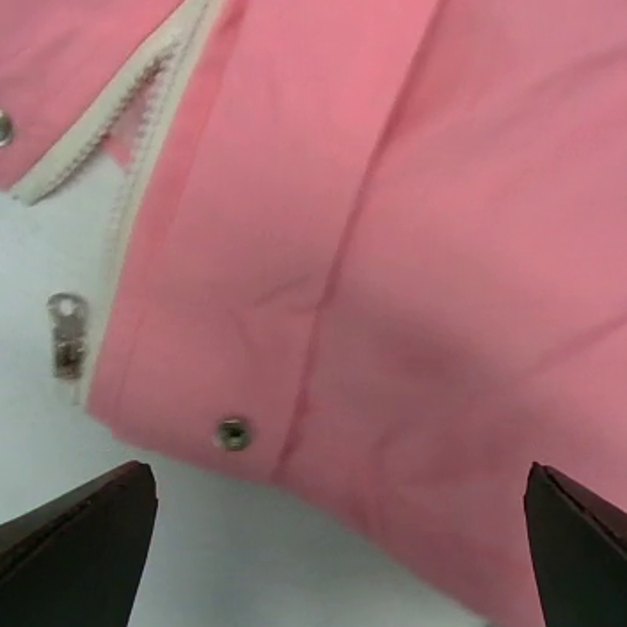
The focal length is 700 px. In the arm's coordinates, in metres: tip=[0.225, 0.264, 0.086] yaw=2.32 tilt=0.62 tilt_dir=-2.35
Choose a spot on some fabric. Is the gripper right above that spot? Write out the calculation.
Fabric: at (476, 224)
Where the gripper would land: (352, 408)
Error right in the picture ≈ 0.033 m
Error up in the picture ≈ 0.053 m
Picture right, in the arm's axes = (cos(yaw), sin(yaw)) = (cos(2.32), sin(2.32)) = (-0.681, 0.732)
Picture up, in the arm's axes = (-sin(yaw), cos(yaw)) = (-0.732, -0.681)
Move = error right × picture right + error up × picture up = 0.033 × (-0.681, 0.732) + 0.053 × (-0.732, -0.681) = (-0.061, -0.012) m
Goal = tip + move = (0.225, 0.264) + (-0.061, -0.012) = (0.164, 0.252) m
Distance to move = √((-0.061)² + (-0.012)²) = 0.062 m
Lined up (within 0.02 m)? 0.062 ≥ 0.02, so no
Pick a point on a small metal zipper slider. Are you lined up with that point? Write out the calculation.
Small metal zipper slider: at (66, 306)
Where the gripper would land: (352, 408)
Error right in the picture ≈ -0.088 m
Error up in the picture ≈ 0.027 m
Picture right, in the arm's axes = (cos(yaw), sin(yaw)) = (cos(2.32), sin(2.32)) = (-0.681, 0.732)
Picture up, in the arm's axes = (-sin(yaw), cos(yaw)) = (-0.732, -0.681)
Move = error right × picture right + error up × picture up = -0.088 × (-0.681, 0.732) + 0.027 × (-0.732, -0.681) = (0.040, -0.083) m
Goal = tip + move = (0.225, 0.264) + (0.040, -0.083) = (0.265, 0.181) m
Distance to move = √(0.040² + (-0.083)²) = 0.092 m
Lined up (within 0.02 m)? 0.092 ≥ 0.02, so no
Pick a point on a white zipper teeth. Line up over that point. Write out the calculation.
White zipper teeth: at (148, 135)
Where the gripper would land: (352, 408)
Error right in the picture ≈ -0.053 m
Error up in the picture ≈ 0.074 m
Picture right, in the arm's axes = (cos(yaw), sin(yaw)) = (cos(2.32), sin(2.32)) = (-0.681, 0.732)
Picture up, in the arm's axes = (-sin(yaw), cos(yaw)) = (-0.732, -0.681)
Move = error right × picture right + error up × picture up = -0.053 × (-0.681, 0.732) + 0.074 × (-0.732, -0.681) = (-0.018, -0.089) m
Goal = tip + move = (0.225, 0.264) + (-0.018, -0.089) = (0.207, 0.175) m
Distance to move = √((-0.018)² + (-0.089)²) = 0.091 m
Lined up to begin with (within 0.02 m)? 0.091 ≥ 0.02, so no
